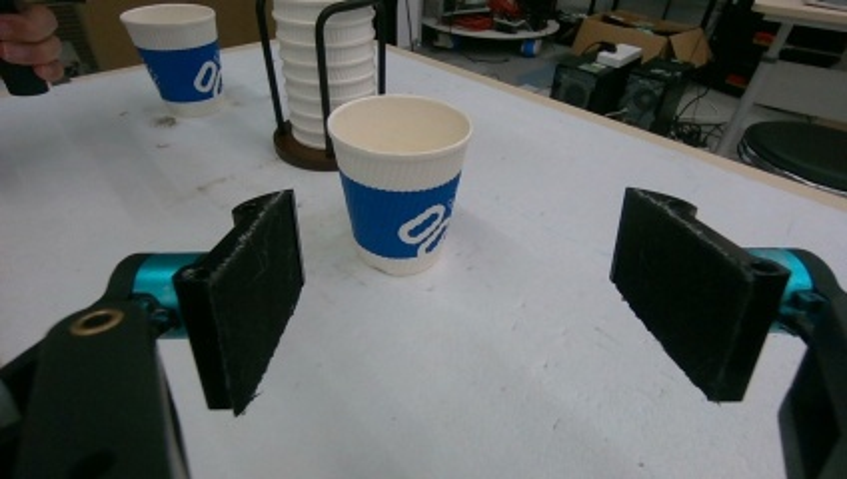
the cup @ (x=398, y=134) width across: 6 centimeters.
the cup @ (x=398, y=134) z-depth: 27 centimeters.
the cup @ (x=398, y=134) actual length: 10 centimeters.
